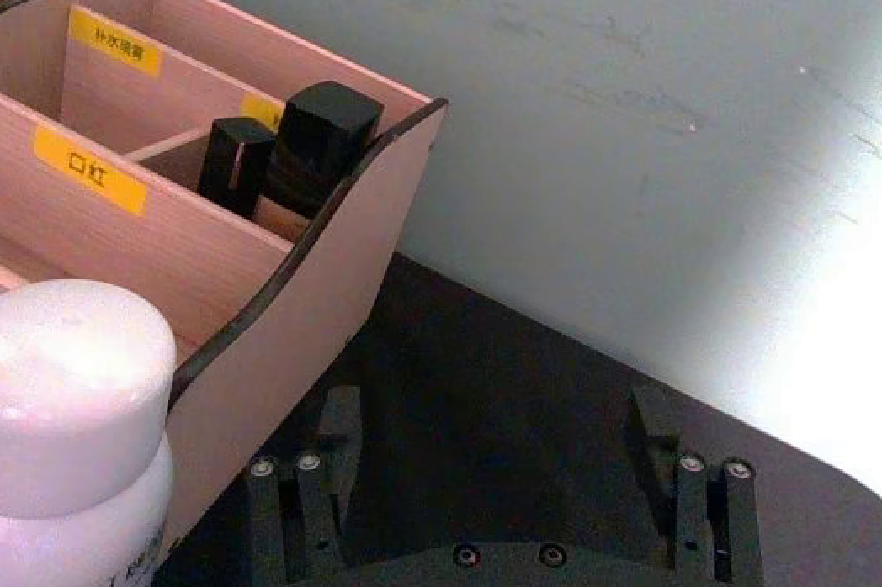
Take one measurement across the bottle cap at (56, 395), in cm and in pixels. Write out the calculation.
Real size ≈ 4.0 cm
Endpoints: (47, 516), (65, 279)
Size in the image = sqrt((65 - 47)^2 + (516 - 279)^2) = 238 px
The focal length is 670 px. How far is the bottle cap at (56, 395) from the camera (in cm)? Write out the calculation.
Depth = focal length * real size / size in the image = 670 * 4.0 / 238 = 11.3 cm
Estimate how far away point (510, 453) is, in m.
0.323
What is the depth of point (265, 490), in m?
0.130
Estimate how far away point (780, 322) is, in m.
0.405
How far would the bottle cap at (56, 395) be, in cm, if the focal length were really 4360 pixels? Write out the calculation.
Depth = focal length * real size / size in the image = 4360 * 4.0 / 238 = 73.3 cm
